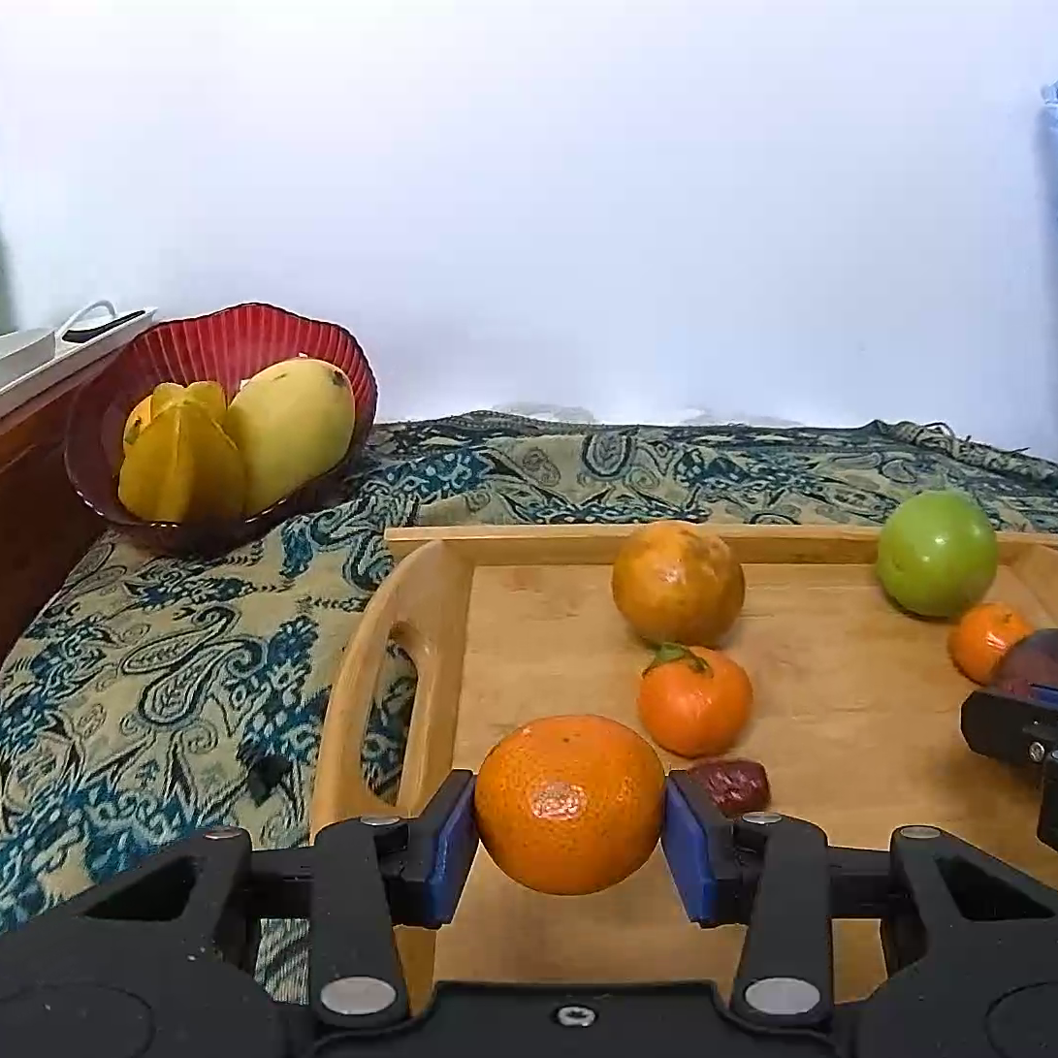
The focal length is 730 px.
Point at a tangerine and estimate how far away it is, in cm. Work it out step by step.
Pixel: (695, 701)
Opposite edges: (638, 694), (751, 712)
Size in pixels = sqrt((751 - 638)^2 + (712 - 694)^2) = 114 px
True size: about 3.9 cm
Depth = focal length * true size / size in pixels = 730 * 3.9 / 114 = 25.0 cm
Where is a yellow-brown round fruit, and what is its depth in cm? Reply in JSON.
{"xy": [678, 583], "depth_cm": 27.0}
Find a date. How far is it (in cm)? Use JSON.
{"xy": [731, 784], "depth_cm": 21.8}
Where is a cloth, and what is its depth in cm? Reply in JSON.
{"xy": [123, 680], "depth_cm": 29.5}
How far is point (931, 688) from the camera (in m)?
0.28
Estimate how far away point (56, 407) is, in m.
0.40
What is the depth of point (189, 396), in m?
0.33
